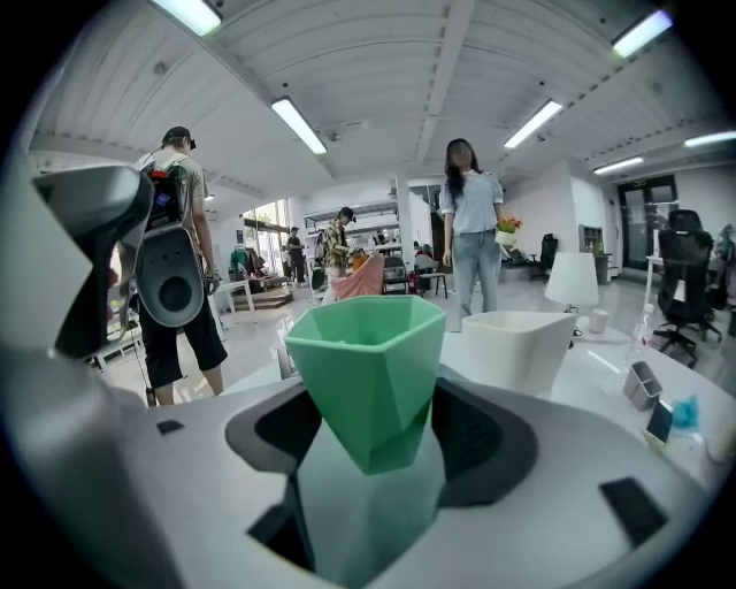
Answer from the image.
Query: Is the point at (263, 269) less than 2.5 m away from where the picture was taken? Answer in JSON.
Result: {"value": false}
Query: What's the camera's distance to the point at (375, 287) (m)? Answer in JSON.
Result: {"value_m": 2.3}
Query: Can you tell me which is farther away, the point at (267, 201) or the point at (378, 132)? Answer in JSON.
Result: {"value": "point at (267, 201)"}
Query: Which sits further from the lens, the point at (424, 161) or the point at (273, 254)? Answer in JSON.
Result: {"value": "point at (273, 254)"}
